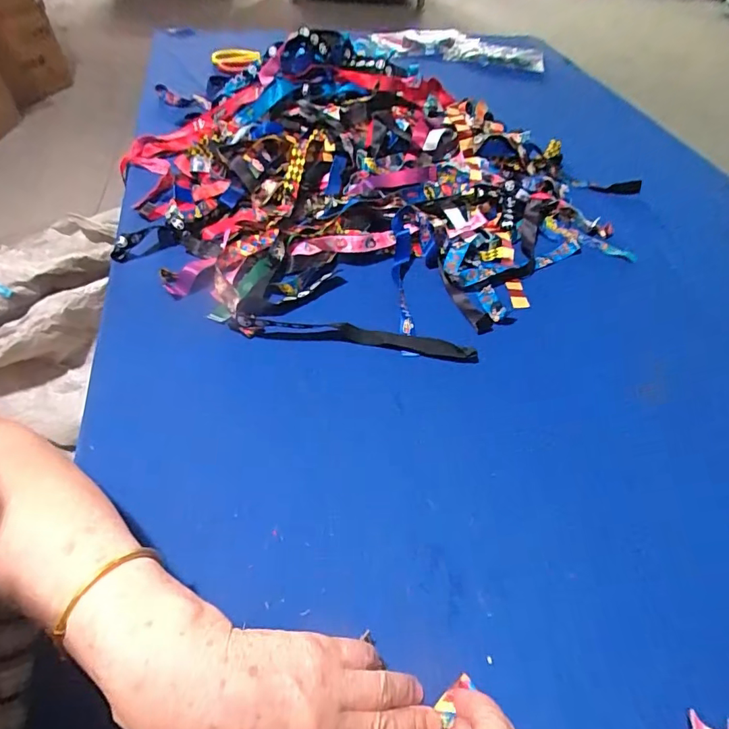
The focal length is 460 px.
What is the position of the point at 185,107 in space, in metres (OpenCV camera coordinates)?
(-0.321, -0.461, 0.833)

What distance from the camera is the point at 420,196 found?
0.649 metres

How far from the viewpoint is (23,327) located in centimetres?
102.5

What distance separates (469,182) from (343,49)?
0.309m

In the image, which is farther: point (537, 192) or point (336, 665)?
point (537, 192)

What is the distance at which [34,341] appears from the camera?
1.042 m

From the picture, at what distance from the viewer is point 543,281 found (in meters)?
0.597

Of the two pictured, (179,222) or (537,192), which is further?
(537,192)

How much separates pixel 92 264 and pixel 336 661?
1.323 meters

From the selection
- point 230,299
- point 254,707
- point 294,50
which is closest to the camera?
point 254,707

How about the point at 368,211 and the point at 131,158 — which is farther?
the point at 131,158

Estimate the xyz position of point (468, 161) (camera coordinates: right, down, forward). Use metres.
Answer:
(0.156, -0.302, 0.693)

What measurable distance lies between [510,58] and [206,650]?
1.364 meters

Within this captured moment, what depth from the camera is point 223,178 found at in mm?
641

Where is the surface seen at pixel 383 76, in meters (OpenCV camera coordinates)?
(0.030, -0.447, 0.721)

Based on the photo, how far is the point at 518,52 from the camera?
117.4 centimetres

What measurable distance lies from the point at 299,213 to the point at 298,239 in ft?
0.122

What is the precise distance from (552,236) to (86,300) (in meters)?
0.999

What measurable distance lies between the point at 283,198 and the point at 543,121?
0.966 metres

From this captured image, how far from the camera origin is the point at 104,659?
233mm

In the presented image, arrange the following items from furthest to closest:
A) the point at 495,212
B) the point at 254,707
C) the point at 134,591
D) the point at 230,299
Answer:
the point at 495,212 > the point at 230,299 > the point at 134,591 > the point at 254,707

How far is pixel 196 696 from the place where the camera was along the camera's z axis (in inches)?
8.86

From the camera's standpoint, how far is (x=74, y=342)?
1.130 meters
